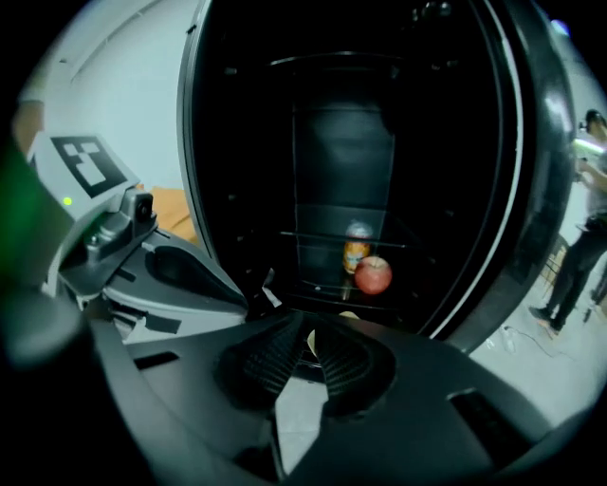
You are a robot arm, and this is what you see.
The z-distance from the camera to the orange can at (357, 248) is 30 cm.
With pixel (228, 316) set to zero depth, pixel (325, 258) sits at 38 cm.
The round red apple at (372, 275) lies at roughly 25 cm from the camera.
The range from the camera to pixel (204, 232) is 17 cm.
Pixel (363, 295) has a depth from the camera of 29 cm.
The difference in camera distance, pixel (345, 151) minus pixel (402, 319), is 11 cm.
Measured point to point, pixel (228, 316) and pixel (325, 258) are 40 cm apart.
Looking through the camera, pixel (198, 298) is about 8 cm away.
